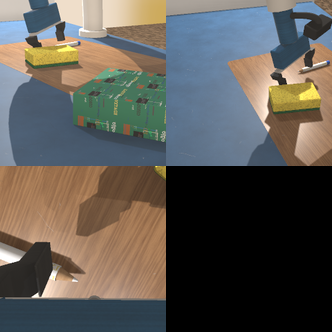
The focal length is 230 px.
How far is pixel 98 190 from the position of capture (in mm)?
147

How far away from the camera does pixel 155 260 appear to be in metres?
0.15

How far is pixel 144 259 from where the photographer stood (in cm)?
15.3

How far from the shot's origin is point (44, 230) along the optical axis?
16.5 centimetres

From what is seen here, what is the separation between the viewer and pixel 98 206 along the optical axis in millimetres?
150

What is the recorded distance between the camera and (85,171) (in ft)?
0.48

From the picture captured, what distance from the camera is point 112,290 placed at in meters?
0.17
